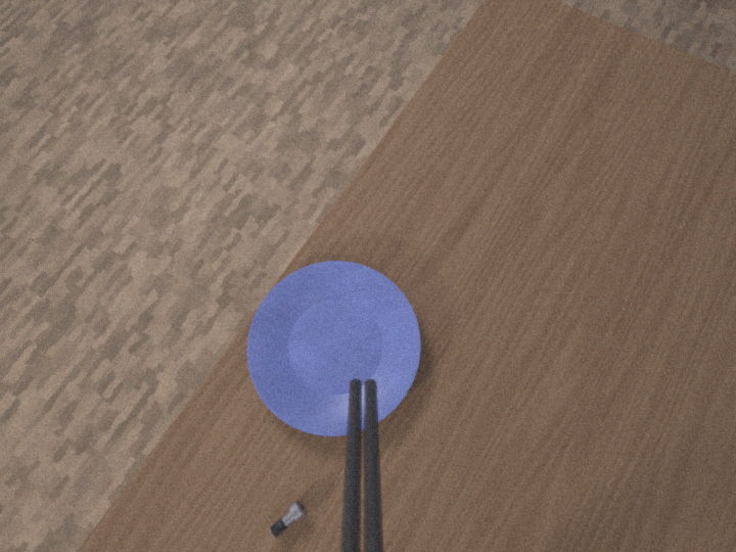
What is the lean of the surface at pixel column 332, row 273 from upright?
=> 65 deg
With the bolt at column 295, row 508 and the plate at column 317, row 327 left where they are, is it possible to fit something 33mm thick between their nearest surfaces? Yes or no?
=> Yes
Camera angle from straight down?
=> 18 deg
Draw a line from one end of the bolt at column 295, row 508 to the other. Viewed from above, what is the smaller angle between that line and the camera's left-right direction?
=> 38 deg
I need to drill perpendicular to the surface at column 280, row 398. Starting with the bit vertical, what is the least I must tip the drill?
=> 25 deg
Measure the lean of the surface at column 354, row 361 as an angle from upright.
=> 90 deg
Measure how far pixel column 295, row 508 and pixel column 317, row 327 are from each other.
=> 177mm
